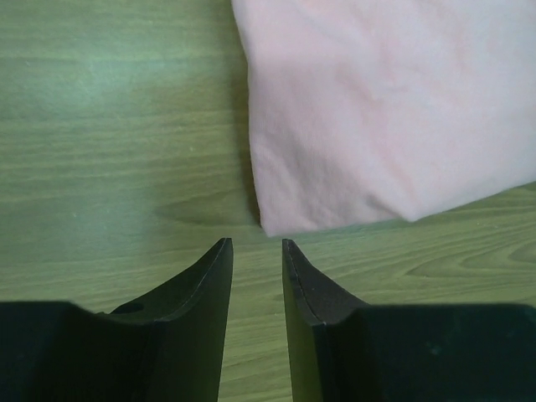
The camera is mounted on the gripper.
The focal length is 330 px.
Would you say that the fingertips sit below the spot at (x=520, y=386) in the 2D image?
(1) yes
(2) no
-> 2
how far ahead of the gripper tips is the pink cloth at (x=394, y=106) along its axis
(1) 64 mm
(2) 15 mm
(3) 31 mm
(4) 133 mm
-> 1
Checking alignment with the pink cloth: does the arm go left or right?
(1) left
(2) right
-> 2
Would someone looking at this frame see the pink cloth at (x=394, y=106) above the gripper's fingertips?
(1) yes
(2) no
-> 1
